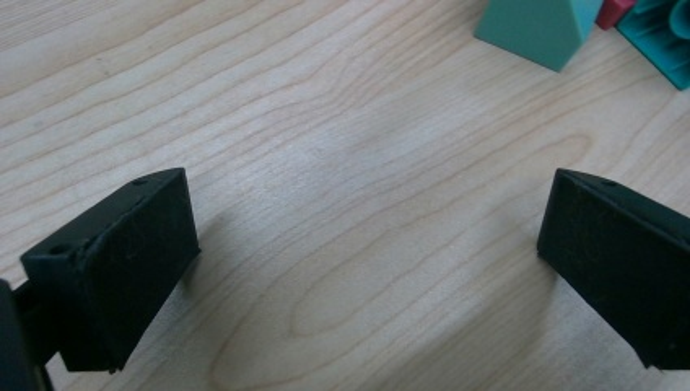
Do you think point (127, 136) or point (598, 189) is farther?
point (127, 136)

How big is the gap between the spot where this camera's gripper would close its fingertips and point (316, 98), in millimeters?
30

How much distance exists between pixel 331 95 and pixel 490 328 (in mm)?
81

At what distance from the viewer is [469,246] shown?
3.73 inches

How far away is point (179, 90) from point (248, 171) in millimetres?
38

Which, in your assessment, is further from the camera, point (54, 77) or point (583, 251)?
point (54, 77)

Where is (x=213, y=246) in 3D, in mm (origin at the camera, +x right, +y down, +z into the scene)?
(-35, 14, 94)

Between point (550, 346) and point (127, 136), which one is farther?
point (127, 136)

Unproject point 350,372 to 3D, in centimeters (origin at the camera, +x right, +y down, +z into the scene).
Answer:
(0.1, 4.2, 8.3)

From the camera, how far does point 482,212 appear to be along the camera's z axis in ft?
0.323

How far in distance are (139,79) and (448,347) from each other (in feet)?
0.402

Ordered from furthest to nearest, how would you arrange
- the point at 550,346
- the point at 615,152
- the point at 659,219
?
the point at 615,152
the point at 550,346
the point at 659,219

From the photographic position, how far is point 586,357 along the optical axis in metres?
0.085

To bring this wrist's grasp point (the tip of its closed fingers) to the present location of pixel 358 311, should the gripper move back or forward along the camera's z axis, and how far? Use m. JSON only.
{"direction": "back", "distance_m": 0.019}

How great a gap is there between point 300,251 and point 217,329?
2.8 centimetres

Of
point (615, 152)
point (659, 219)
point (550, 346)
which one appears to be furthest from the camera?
point (615, 152)

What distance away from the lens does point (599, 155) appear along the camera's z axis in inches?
4.16

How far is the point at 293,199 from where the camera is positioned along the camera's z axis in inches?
3.92

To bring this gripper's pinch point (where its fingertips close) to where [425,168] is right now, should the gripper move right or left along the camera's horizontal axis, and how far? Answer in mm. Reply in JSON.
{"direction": "right", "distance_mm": 19}

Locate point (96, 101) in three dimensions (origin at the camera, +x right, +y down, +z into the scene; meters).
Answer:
(-0.078, -0.030, 0.111)

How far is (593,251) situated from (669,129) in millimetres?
72

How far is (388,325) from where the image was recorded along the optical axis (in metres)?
0.087

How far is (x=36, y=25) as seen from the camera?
12.2 centimetres

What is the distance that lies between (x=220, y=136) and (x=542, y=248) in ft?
0.316

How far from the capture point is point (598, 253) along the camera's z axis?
69 millimetres

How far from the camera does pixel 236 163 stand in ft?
0.339

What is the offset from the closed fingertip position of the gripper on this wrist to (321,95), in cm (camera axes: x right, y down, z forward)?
(-1.2, -2.7, 0.5)
